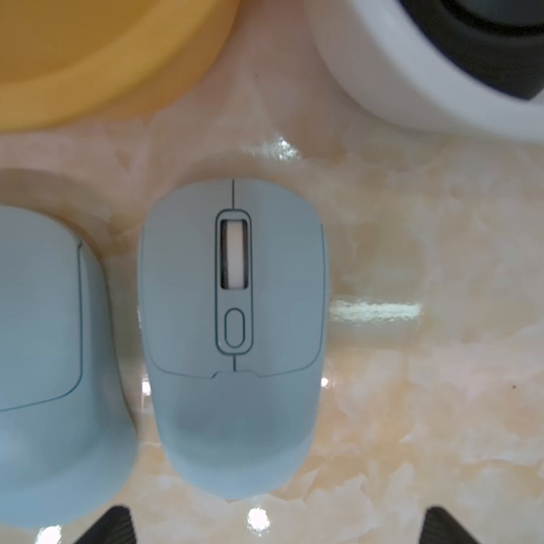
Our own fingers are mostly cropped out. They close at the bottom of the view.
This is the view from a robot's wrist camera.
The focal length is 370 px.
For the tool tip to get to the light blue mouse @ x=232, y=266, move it 1 cm to the left, 6 cm up and 3 cm forward.
